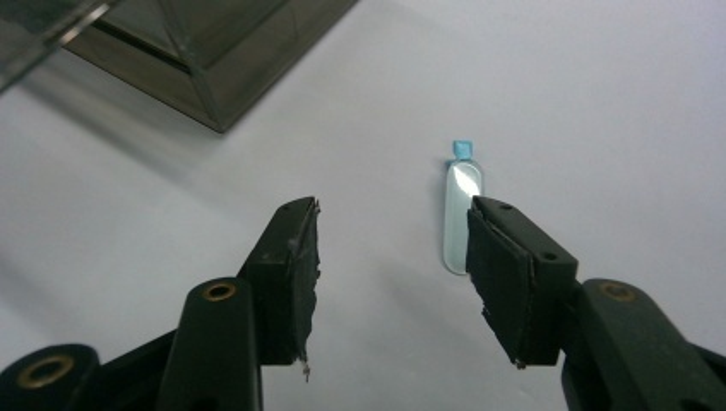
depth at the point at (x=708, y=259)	143mm
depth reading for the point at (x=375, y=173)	161mm
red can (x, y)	not in the image
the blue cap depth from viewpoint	151mm
